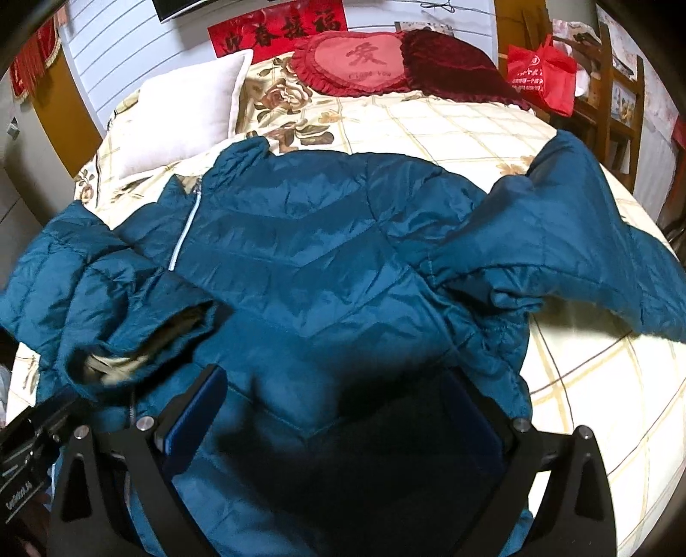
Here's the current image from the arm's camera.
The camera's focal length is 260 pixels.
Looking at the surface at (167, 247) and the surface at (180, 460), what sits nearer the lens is the surface at (180, 460).
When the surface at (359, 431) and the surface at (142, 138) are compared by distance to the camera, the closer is the surface at (359, 431).
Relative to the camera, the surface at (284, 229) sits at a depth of 22 centimetres.
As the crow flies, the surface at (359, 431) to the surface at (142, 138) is 82 centimetres.
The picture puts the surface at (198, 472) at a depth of 11 centimetres.
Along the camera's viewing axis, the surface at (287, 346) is 15 centimetres out.
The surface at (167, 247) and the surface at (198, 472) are 24 centimetres apart.
